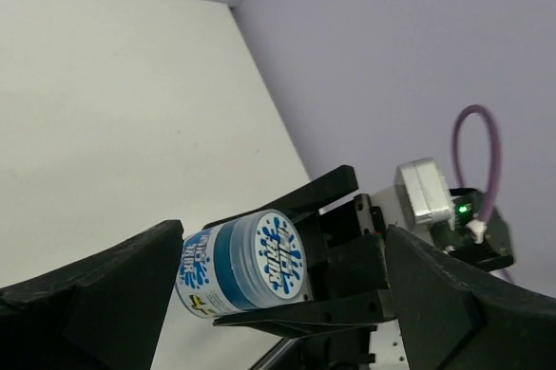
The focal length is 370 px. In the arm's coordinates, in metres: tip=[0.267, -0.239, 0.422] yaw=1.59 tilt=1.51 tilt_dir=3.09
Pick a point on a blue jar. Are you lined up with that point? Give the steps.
Blue jar: pixel (242, 264)
Going straight down, the gripper lands at: (15, 356)
Gap right in the picture ≈ 0.039 m
Gap up in the picture ≈ 0.020 m
Picture right, in the arm's axes = (cos(yaw), sin(yaw)) = (cos(1.59), sin(1.59)) = (-0.019, 1.000)
Picture up, in the arm's axes = (-sin(yaw), cos(yaw)) = (-1.000, -0.019)
Move = gap right × picture right + gap up × picture up = 0.039 × (-0.019, 1.000) + 0.020 × (-1.000, -0.019) = (-0.021, 0.039) m
Goal = tip + move = (0.267, -0.239) + (-0.021, 0.039) = (0.246, -0.200) m
Length of the move = √((-0.021)² + 0.039²) = 0.044 m
Lined up (within 0.02 m)? 0.044 ≥ 0.02, so no
